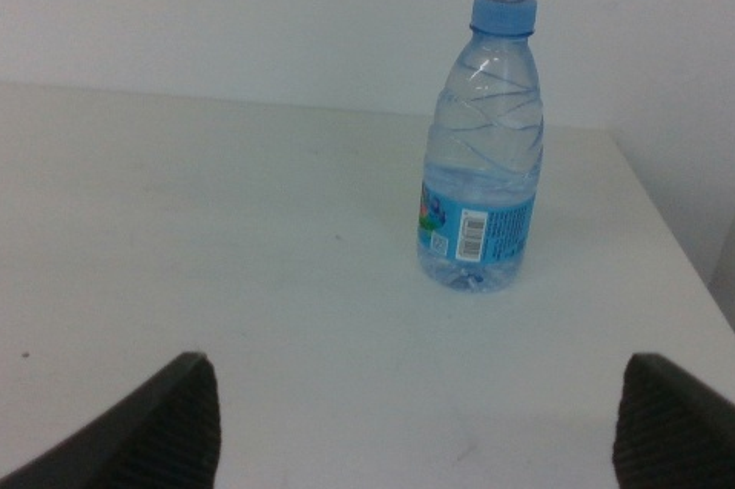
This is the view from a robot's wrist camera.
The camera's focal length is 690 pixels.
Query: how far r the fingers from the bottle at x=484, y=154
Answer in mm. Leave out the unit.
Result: 266
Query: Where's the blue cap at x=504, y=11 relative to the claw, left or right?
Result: right
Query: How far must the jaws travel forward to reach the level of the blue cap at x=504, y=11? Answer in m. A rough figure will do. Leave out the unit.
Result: 0.26
